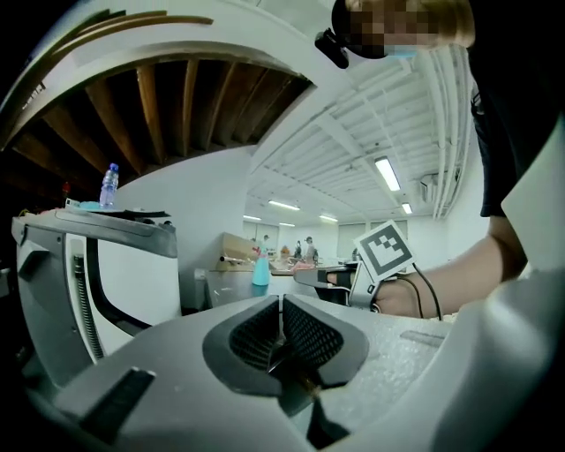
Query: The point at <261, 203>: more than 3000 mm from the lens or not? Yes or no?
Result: Yes
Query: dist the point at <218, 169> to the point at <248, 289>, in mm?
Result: Somewhere around 1686 mm.
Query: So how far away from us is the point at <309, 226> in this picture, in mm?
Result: I'd say 5628 mm.
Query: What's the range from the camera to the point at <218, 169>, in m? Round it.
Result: It's 1.64 m away.
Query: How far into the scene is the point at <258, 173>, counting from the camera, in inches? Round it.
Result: The point at <258, 173> sits about 118 in away.
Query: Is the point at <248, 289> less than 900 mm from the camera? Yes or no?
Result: Yes
